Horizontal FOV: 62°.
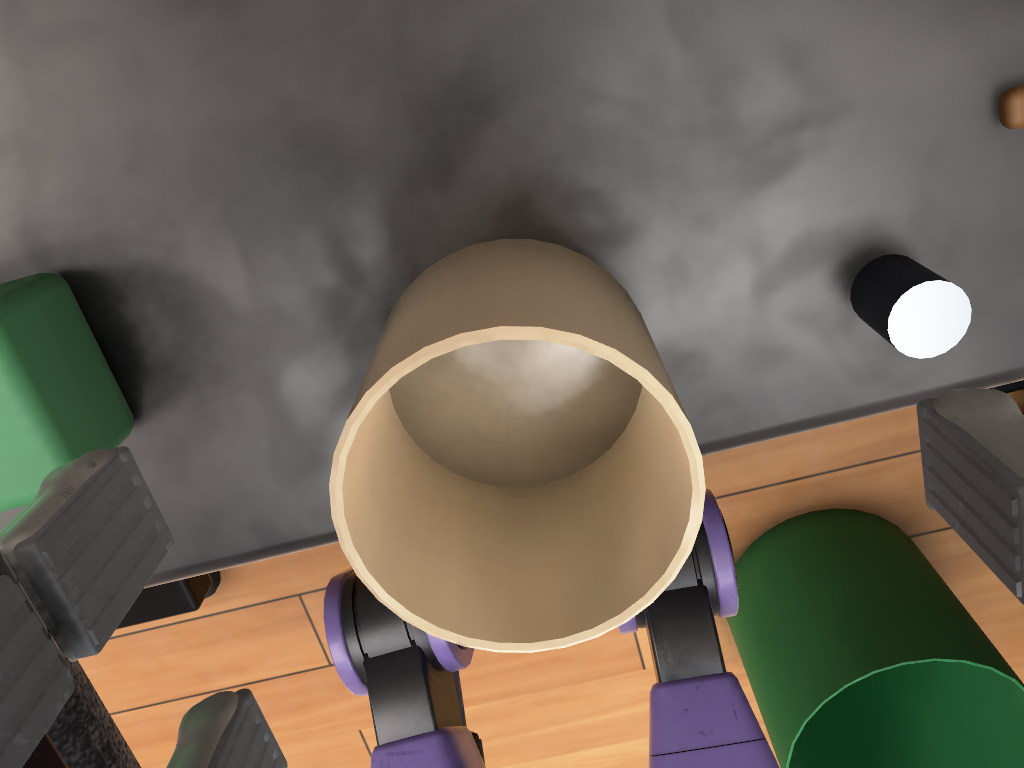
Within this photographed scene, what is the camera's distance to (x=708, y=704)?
22.15 inches

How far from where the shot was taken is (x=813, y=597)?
3.329 feet

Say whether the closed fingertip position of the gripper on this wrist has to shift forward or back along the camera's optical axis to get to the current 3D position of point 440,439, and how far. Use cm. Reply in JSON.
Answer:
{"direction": "forward", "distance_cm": 9.2}

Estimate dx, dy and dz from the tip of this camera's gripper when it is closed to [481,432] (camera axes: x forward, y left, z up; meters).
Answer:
(0.091, 0.016, 0.013)

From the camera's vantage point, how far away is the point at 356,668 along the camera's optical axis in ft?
2.04

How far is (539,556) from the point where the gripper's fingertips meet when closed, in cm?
6.7

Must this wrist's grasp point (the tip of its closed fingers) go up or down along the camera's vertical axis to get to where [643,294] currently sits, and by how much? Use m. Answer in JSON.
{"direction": "up", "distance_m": 0.051}

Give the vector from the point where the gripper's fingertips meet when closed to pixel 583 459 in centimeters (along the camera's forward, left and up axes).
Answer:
(9.5, -1.3, 0.5)

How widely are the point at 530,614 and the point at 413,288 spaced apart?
85 mm

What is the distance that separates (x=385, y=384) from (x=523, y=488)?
96 millimetres

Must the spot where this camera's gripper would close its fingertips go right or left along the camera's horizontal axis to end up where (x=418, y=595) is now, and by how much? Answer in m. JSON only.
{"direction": "left", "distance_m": 0.028}

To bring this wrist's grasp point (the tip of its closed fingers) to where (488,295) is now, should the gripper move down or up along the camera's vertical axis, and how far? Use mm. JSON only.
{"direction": "up", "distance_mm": 46}

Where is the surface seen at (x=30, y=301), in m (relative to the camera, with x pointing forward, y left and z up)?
(0.209, 0.118, 0.020)

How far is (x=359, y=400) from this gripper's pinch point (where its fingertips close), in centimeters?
4.6

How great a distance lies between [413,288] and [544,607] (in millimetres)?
85

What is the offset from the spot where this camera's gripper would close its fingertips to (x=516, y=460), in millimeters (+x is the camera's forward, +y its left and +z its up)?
(95, 6, 5)

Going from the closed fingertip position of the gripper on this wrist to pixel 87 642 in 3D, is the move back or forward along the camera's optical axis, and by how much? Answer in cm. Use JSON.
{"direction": "back", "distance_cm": 2.8}

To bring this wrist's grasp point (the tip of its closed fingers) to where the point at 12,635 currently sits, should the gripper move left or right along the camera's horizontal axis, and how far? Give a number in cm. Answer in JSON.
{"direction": "left", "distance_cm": 7.1}

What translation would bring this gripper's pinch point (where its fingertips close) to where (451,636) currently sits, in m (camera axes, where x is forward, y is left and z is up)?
(0.034, 0.020, -0.028)

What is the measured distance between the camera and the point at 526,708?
129.1 cm
